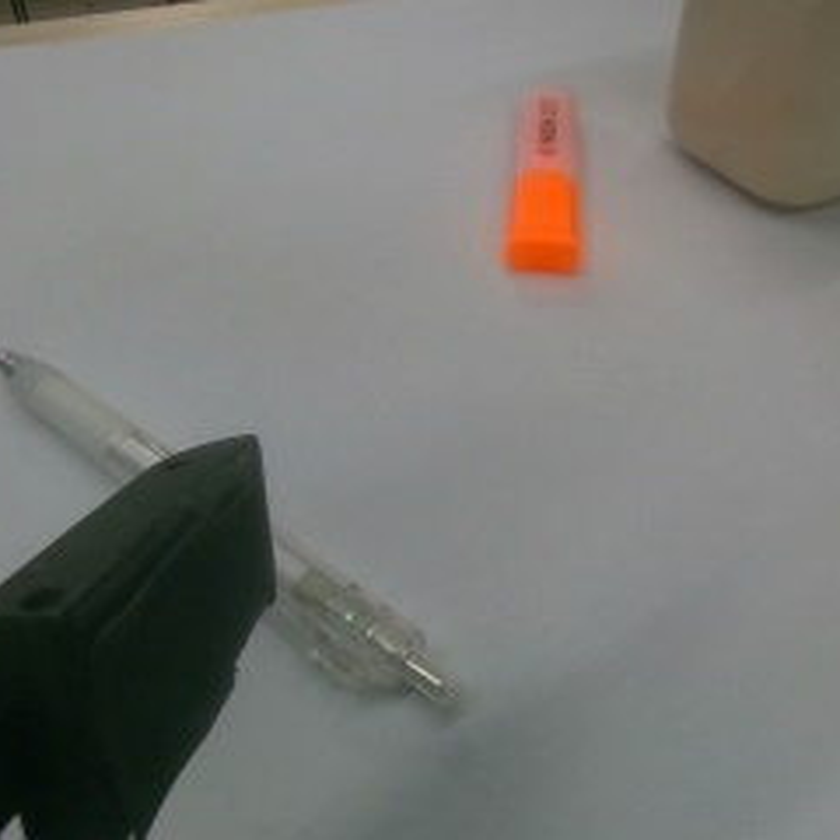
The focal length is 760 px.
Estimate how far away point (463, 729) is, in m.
0.142
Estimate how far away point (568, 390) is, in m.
0.207
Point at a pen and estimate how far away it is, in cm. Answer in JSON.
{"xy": [365, 645], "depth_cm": 14.9}
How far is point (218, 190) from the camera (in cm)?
26.7
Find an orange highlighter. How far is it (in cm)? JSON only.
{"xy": [547, 176], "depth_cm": 26.0}
